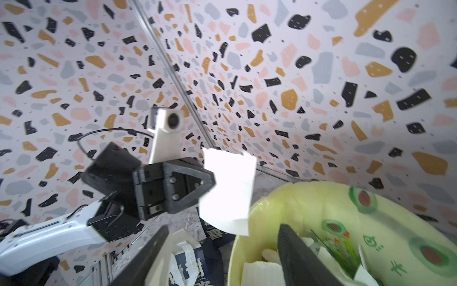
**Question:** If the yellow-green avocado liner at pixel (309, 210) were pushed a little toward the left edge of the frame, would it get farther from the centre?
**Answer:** no

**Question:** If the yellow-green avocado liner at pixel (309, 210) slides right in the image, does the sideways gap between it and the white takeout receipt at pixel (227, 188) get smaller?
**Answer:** no

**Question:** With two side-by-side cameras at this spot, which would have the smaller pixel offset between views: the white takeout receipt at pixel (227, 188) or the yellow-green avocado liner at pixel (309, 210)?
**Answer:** the yellow-green avocado liner

